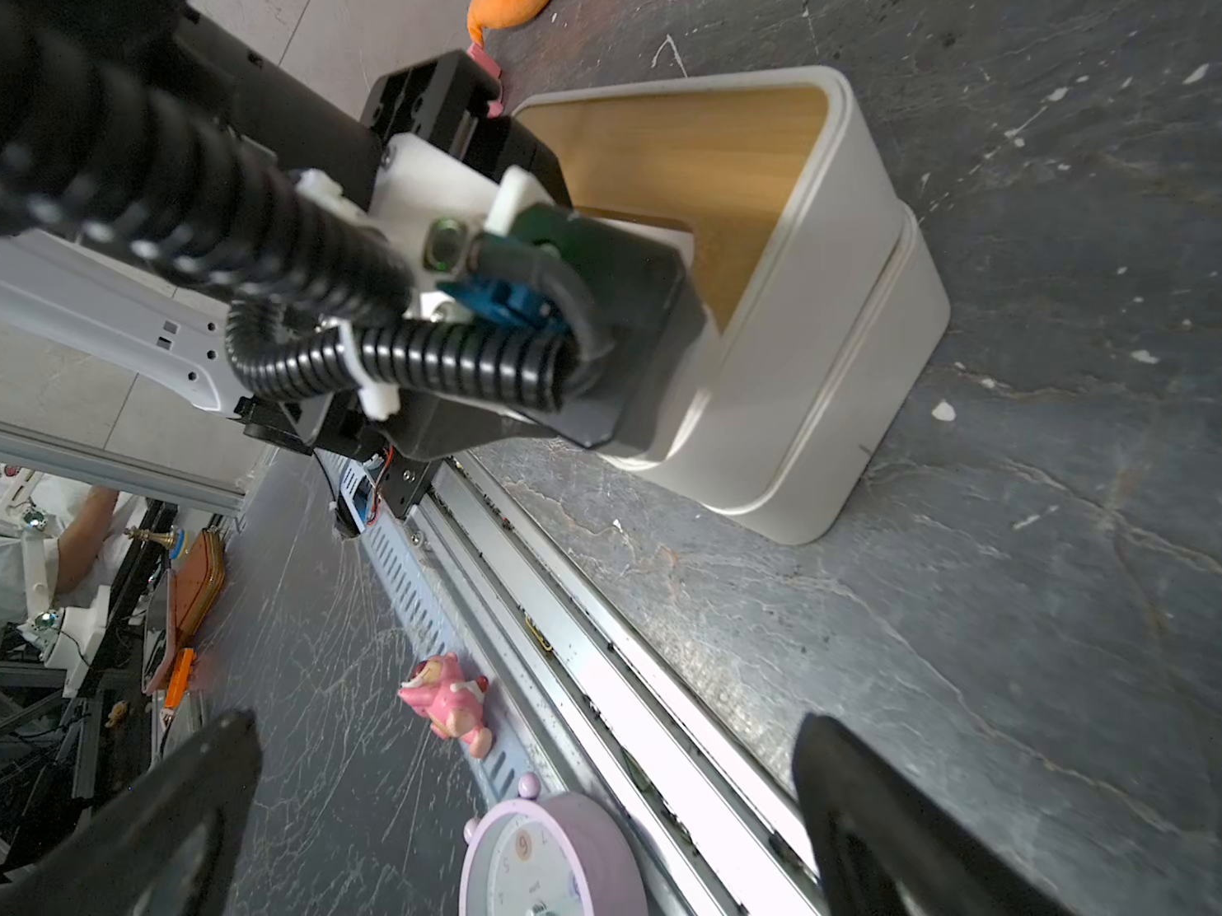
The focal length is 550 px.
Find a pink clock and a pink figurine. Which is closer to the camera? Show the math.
Pink clock: at (548, 862), depth ≈ 24.3 cm
Pink figurine: at (443, 698), depth ≈ 31.4 cm
Compare the depths: 24.3 < 31.4
Closer to the camera: pink clock
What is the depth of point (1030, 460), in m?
0.19
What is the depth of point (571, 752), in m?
0.28
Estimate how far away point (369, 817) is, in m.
0.37
